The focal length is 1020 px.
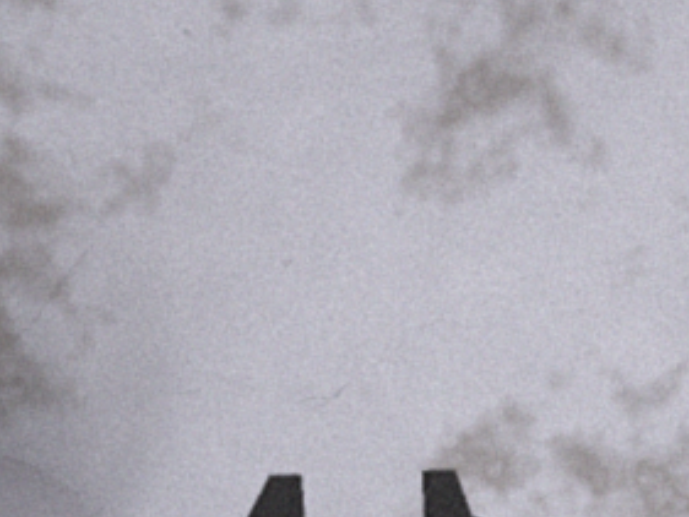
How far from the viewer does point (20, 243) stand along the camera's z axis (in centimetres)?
26.2

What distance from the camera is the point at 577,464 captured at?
0.275 metres

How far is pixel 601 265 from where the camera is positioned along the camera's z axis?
0.260 meters

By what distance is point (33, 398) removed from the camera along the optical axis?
273mm
